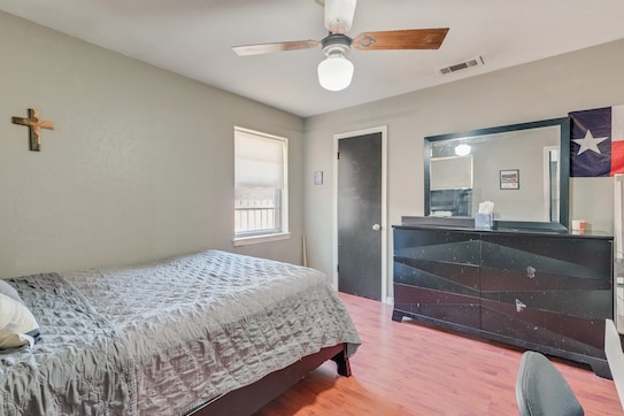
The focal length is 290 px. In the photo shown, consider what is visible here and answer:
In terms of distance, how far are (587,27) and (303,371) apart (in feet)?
10.3

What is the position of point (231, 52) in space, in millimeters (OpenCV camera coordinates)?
(-689, -1320, 2366)

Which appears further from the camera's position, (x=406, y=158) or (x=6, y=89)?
(x=406, y=158)

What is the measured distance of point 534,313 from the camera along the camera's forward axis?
242 cm

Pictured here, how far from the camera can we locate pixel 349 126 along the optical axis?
388 cm

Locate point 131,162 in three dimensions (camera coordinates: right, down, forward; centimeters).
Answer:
(-162, -41, 247)

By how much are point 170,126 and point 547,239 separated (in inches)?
134

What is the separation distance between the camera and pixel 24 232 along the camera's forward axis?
1920mm

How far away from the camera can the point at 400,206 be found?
350cm

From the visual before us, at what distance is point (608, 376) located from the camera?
2179mm

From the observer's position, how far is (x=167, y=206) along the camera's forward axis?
274 centimetres

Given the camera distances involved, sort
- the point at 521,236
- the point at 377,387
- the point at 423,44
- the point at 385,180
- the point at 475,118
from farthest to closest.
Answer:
the point at 385,180 > the point at 475,118 > the point at 521,236 > the point at 377,387 > the point at 423,44

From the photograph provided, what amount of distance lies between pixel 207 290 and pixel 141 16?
1899mm

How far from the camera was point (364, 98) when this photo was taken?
3.55 meters

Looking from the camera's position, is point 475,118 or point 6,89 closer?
point 6,89

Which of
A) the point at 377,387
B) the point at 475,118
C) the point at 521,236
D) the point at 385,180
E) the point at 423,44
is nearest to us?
the point at 423,44

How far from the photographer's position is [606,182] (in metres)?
2.45

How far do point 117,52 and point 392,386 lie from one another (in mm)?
3400

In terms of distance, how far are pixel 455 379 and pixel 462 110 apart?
8.15ft

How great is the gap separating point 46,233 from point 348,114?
11.2 feet

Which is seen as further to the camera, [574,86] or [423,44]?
[574,86]

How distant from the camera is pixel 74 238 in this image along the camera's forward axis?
2153 millimetres

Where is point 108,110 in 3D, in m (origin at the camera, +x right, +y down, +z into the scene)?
(-1.73, -0.82, 2.32)
